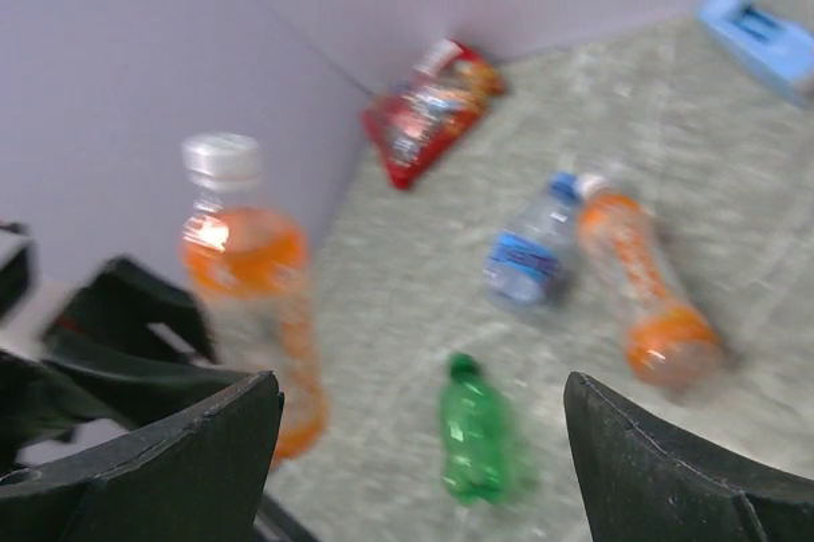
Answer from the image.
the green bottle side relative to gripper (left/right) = right
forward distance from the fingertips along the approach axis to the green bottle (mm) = 171
